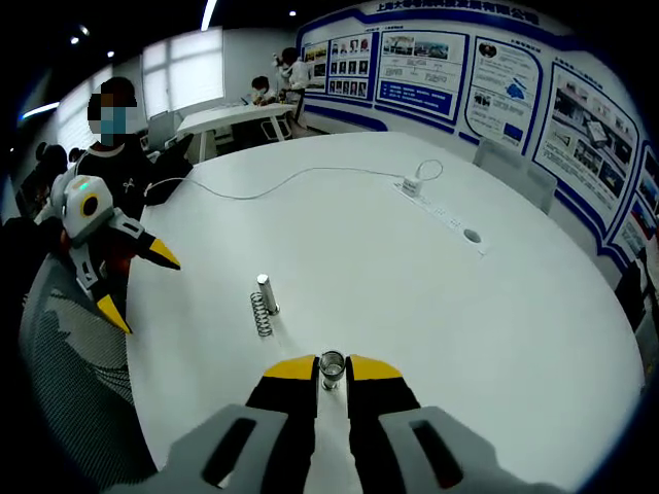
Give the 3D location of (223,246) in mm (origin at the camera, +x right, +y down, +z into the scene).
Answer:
(-172, -11, 308)

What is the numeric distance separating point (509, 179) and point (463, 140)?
1344 mm

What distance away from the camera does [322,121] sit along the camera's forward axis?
11.275 feet

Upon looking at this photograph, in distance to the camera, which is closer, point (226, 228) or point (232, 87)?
point (226, 228)

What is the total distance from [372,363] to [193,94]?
4601 millimetres

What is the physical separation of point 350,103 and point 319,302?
3.35 meters

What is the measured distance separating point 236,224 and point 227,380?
0.843 feet

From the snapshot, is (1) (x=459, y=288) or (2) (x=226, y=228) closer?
(1) (x=459, y=288)

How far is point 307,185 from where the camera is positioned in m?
0.46

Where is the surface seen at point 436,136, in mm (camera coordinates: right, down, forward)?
(1095, -1257, 1895)

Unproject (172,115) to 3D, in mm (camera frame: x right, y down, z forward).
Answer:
(-1872, -1596, 1590)

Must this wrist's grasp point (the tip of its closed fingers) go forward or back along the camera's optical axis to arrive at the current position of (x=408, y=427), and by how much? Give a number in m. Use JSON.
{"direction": "back", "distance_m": 0.081}

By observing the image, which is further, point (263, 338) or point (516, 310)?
point (516, 310)

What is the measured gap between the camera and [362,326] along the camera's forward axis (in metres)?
0.23

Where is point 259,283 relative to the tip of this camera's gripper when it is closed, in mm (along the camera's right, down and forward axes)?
(-74, -33, 71)

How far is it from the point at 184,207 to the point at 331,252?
347mm

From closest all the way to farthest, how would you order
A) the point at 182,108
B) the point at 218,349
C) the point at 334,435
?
the point at 334,435 < the point at 218,349 < the point at 182,108

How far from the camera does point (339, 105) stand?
2.89 m

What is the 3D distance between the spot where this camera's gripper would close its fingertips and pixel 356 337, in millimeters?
102

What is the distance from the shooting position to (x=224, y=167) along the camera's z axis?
0.54 meters

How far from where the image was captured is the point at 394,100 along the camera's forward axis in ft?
6.74

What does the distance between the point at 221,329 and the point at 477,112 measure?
232.1 cm

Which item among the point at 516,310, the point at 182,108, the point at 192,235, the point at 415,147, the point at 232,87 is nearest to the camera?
the point at 516,310

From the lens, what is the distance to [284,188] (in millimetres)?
442

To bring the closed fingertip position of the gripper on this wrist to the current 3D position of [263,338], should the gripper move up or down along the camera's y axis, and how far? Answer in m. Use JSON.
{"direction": "down", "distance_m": 0.029}

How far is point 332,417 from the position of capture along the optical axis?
15.8 centimetres

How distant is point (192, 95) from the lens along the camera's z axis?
249.5cm
